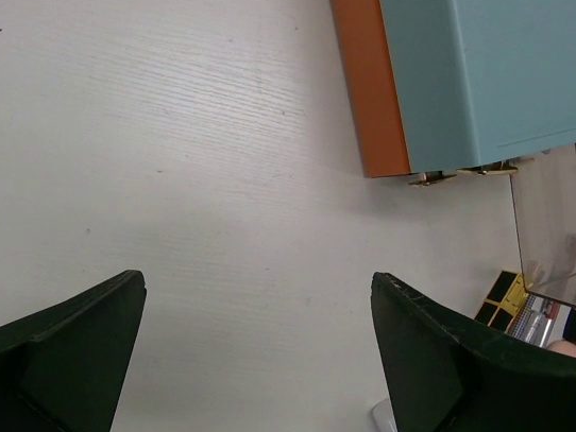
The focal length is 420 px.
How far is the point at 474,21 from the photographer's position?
0.245 meters

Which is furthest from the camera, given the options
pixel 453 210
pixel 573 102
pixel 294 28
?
pixel 453 210

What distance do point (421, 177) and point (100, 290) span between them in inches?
13.02

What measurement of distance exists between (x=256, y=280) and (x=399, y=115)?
7.03 inches

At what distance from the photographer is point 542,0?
0.257 metres

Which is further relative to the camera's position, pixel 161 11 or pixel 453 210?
pixel 453 210

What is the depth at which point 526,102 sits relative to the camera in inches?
10.05

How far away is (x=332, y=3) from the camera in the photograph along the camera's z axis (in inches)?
14.69

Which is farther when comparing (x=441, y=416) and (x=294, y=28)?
(x=294, y=28)

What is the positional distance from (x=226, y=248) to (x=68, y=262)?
128 millimetres

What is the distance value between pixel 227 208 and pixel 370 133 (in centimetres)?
13.8

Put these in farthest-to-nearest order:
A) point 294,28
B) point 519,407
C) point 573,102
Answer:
point 294,28 → point 573,102 → point 519,407

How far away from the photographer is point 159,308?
34.4 cm

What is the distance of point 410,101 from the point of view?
11.66 inches

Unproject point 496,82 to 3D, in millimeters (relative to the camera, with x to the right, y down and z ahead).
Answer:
(121, -78, 250)

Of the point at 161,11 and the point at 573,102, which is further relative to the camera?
the point at 161,11

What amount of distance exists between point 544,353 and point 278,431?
35.0 centimetres

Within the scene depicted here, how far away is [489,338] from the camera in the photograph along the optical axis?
0.086 m

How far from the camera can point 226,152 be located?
13.97 inches

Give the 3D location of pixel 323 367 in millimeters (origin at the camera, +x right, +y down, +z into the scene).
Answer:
(33, 142, 384)

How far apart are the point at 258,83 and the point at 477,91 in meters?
0.180

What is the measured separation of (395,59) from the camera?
0.300 meters

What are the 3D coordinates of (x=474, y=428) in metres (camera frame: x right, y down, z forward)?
(0.033, 0.038, 0.073)
